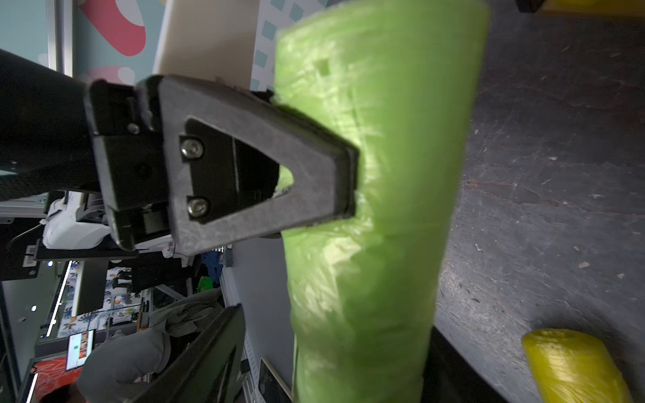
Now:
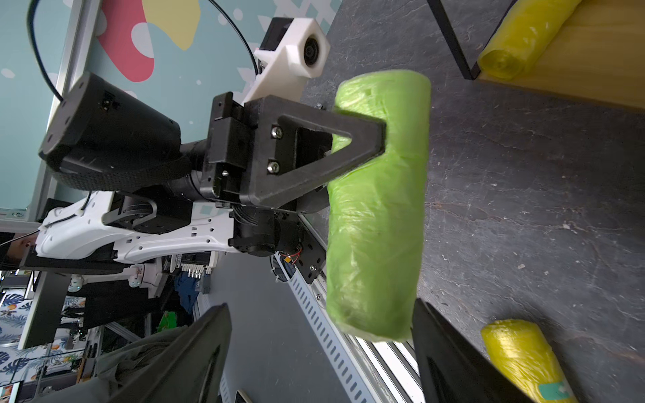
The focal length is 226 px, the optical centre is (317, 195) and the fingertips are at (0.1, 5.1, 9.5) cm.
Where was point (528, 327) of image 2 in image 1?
[590, 346]
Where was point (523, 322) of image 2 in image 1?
[582, 338]
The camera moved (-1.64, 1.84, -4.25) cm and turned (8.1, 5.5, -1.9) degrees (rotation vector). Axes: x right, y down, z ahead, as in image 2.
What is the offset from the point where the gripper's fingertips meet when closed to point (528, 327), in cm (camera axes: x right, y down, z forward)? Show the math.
Match in image 1: (590, 346)
Lens distortion: small
Without the rotation = (590, 346) rotated by (-8.1, -5.5, 1.9) degrees = (562, 386)
Shift in y = 386 - 327 = 59 px
Pixels from centre = 386 - 195 = 191 px
Depth = (focal length * move down - pixels from centre * move ahead) / shift = (226 * 1.84 - 191 * (-4.25)) / 59 = (415.84 - (-811.75)) / 59 = 1227.59 / 59 = 20.8 cm
Right of the camera ~ 19.5 cm
Down from the camera ~ 11.4 cm
From the fingertips = (right, down, depth) - fingertips = (19.5, 11.4, 20.8) - (0.1, 5.1, 9.5) = (19.4, 6.3, 11.3) cm
If I closed now, would that point be between the fingertips? no
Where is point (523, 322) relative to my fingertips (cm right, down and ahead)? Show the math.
Match in image 1: (582, 338)
Lens distortion: small
Without the rotation = (582, 338) rotated by (-8.1, -5.5, 1.9) degrees = (554, 378)
Shift in y = 378 - 322 = 56 px
Pixels from centre = 378 - 195 = 183 px
Depth = (focal length * move down - pixels from centre * move ahead) / shift = (226 * 1.84 - 183 * (-4.25)) / 56 = (415.84 - (-777.75)) / 56 = 1193.59 / 56 = 21.3 cm
Right of the camera ~ 19.5 cm
Down from the camera ~ 11.3 cm
From the fingertips = (right, down, depth) - fingertips = (19.5, 11.3, 21.3) - (0.1, 5.1, 9.5) = (19.4, 6.2, 11.8) cm
If I closed now, would that point be between the fingertips? no
